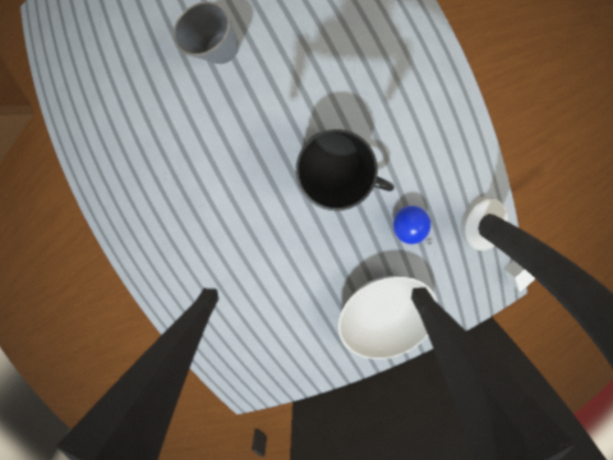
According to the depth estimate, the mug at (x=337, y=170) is 0.40 m from the camera.
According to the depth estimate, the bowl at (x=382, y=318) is 0.49 m from the camera.
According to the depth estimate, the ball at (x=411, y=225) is 0.38 m from the camera.
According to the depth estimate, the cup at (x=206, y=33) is 0.32 m from the camera.
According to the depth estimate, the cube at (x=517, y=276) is 0.42 m from the camera.
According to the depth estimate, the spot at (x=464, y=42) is 1.07 m from the camera.
